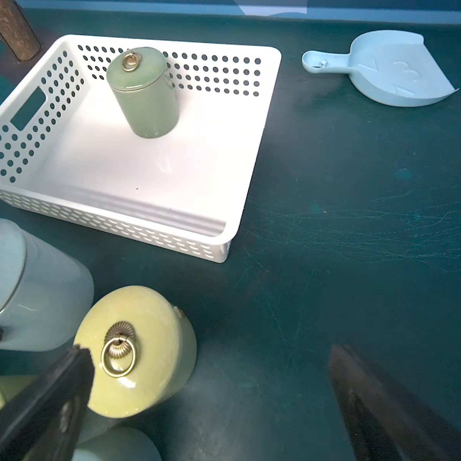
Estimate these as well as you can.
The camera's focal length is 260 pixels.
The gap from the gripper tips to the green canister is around 0.32 m.
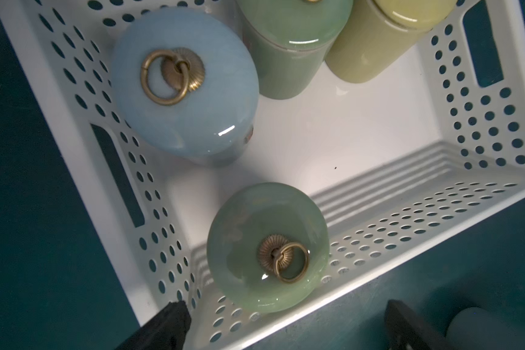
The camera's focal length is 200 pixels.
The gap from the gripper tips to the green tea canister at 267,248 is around 0.03 m.
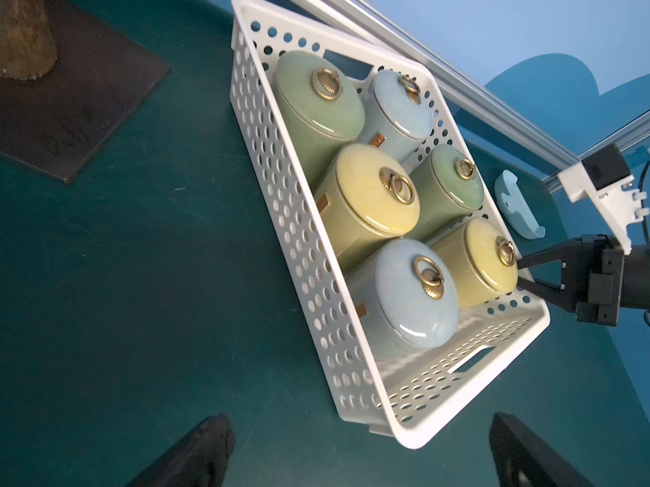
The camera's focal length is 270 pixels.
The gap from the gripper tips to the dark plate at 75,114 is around 0.27 m.
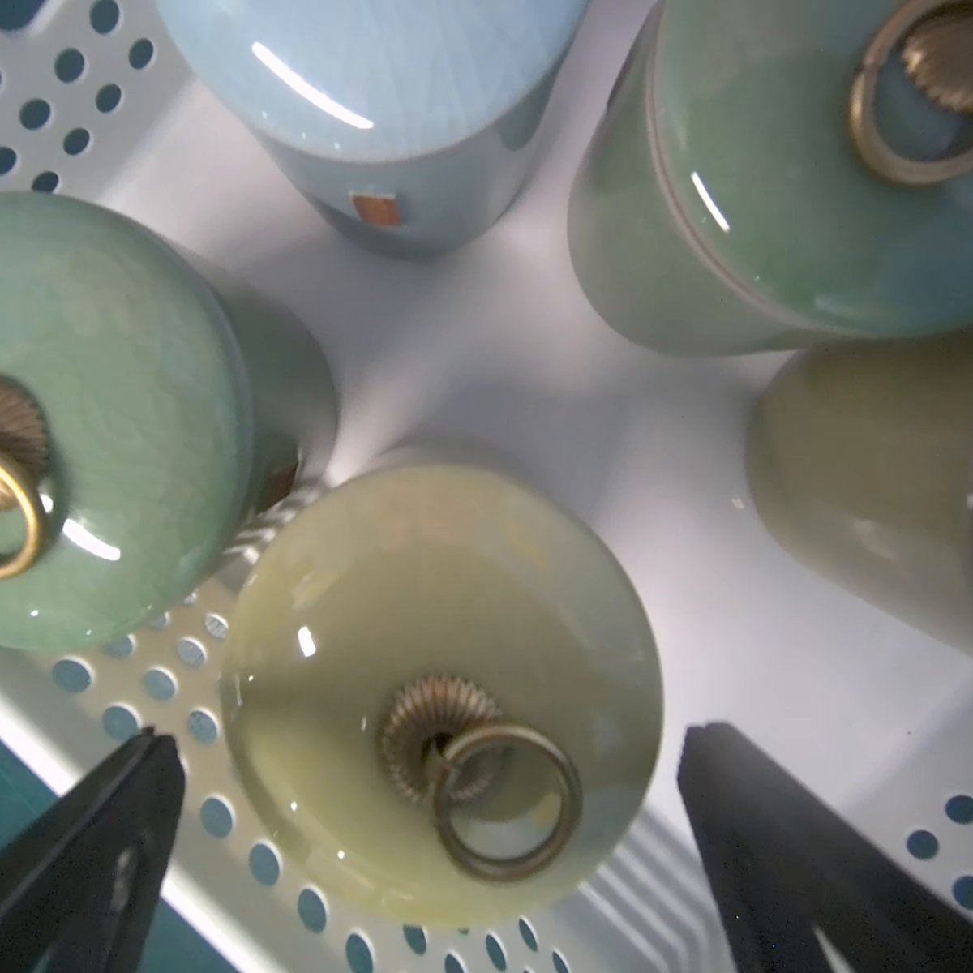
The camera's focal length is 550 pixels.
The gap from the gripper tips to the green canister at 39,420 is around 0.08 m.
